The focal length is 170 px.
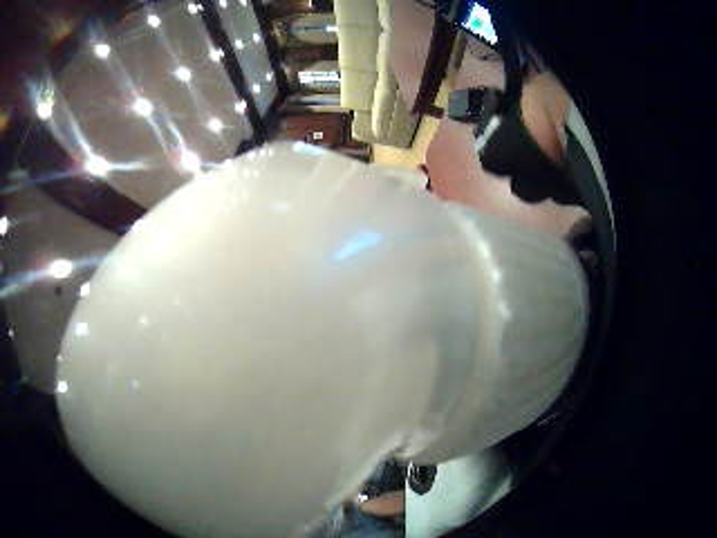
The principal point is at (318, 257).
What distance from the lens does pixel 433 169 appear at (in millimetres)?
444

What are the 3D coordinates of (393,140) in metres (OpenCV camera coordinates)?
(0.805, -1.258, 1.535)

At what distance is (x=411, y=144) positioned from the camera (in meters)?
1.562

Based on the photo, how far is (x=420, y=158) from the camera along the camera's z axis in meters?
1.402

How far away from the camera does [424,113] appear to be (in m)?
0.534

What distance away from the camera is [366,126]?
5.229ft

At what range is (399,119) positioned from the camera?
1305 mm

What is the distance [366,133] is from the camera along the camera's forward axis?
1.589 metres

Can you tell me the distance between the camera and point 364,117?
1.616 m

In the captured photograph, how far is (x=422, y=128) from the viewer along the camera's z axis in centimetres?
126.0
